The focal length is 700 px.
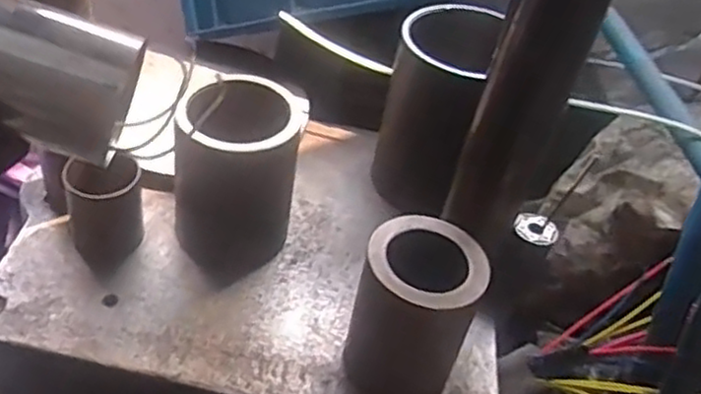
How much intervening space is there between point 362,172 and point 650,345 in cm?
31.5

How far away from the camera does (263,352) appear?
0.608 meters

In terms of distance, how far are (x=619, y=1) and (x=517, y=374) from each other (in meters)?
0.735

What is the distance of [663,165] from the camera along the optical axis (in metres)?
0.849

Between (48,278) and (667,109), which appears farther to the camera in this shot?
(667,109)

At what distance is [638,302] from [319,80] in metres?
0.439

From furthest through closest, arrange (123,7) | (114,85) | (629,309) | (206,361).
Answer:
(123,7) > (629,309) > (206,361) > (114,85)

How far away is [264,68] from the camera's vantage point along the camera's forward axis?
36.36 inches

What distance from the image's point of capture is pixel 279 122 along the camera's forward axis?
0.598m

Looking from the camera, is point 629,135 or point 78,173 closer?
point 78,173

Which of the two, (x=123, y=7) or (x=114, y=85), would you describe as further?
(x=123, y=7)

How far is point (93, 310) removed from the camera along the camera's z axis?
1.990 feet

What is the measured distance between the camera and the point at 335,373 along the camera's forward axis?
60.4 centimetres

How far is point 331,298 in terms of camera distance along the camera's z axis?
660 mm

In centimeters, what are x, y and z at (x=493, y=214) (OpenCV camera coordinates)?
(12.0, 1.4, 62.8)

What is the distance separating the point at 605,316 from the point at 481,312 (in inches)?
5.72

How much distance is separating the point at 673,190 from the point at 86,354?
623 millimetres

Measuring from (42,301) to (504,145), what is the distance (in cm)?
42.1

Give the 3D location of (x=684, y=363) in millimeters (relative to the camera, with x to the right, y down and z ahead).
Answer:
(272, 136, 638)

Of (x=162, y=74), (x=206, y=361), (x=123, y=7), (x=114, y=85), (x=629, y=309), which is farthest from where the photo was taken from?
(x=123, y=7)

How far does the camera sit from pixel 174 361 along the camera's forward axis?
1.919 feet

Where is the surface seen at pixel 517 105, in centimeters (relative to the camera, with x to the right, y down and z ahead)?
(12.6, -7.1, 55.9)

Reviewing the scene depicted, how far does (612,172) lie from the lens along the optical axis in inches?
32.94
